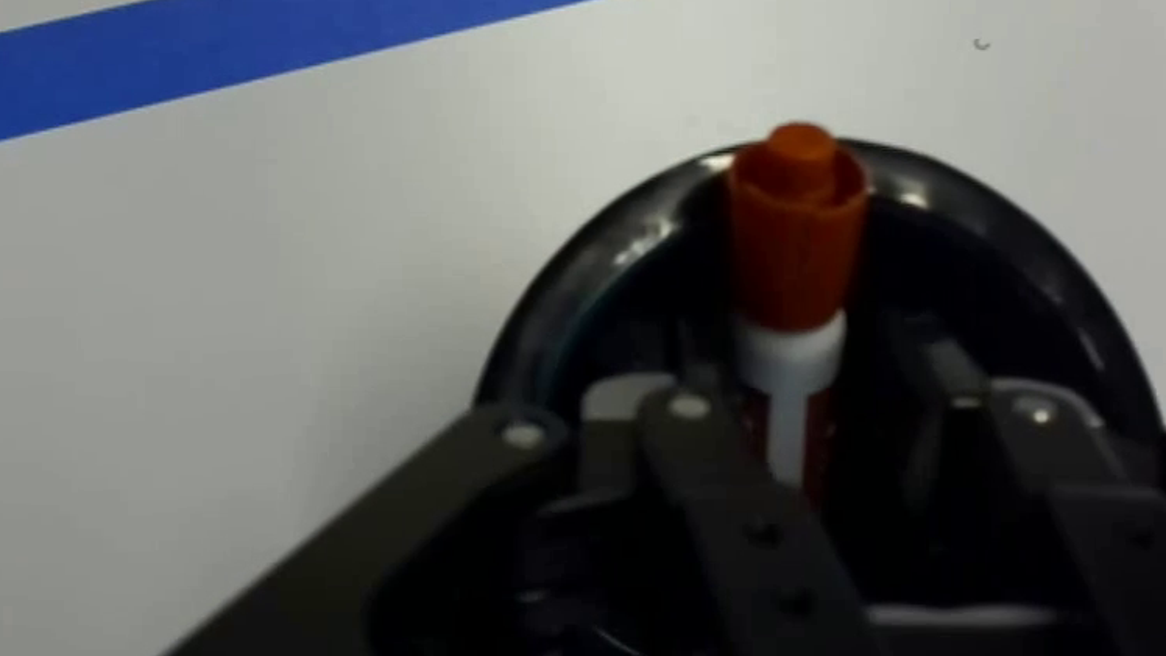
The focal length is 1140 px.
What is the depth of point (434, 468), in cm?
11.4
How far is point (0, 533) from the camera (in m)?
0.225
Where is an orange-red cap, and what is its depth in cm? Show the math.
Location: (795, 173)
Opposite edges: (797, 123), (797, 329)
Size in the image = 329 − 123 = 206 px
Actual size ≈ 2.7 cm
Depth = focal length × actual size / size in the image = 1140 × 2.7 / 206 = 14.9 cm
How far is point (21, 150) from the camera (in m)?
0.240
